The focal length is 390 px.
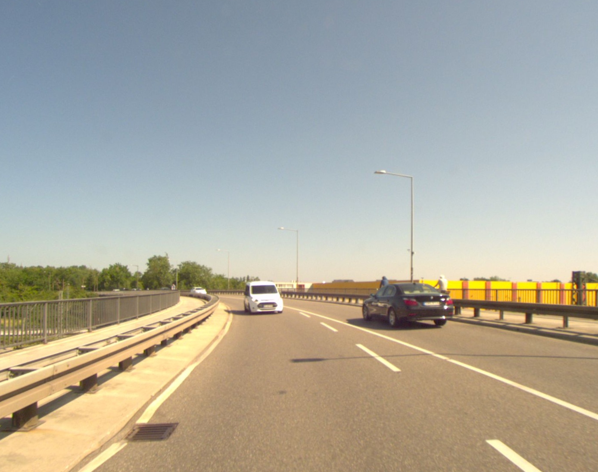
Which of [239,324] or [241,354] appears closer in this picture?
[241,354]

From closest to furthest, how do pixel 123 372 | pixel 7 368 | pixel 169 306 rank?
pixel 123 372 < pixel 7 368 < pixel 169 306

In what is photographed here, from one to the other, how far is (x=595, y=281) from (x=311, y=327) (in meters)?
12.5

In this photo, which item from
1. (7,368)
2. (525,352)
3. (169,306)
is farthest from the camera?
(169,306)

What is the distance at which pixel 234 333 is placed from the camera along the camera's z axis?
13367mm

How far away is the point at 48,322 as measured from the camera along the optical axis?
887 centimetres

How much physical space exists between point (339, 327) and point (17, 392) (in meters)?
11.8

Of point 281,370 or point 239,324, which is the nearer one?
point 281,370

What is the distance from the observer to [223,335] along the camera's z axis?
1292cm

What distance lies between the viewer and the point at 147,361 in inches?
297

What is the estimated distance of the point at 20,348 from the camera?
780 centimetres

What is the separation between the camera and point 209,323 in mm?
16018

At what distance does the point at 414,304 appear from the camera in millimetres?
11169

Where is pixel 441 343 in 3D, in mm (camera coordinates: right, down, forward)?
(3747, 2812, 10054)

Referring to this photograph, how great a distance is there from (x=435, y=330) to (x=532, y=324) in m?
3.36

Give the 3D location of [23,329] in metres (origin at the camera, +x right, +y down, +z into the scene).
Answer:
(-5.78, 1.96, 7.98)

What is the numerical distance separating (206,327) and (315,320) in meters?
5.24

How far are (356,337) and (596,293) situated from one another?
25.8 feet

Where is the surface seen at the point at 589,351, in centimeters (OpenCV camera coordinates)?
(626, 250, 828)

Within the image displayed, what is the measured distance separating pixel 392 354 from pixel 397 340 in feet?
7.02

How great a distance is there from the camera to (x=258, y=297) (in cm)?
2072

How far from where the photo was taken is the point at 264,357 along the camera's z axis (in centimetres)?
872

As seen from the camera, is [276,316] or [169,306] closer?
[276,316]
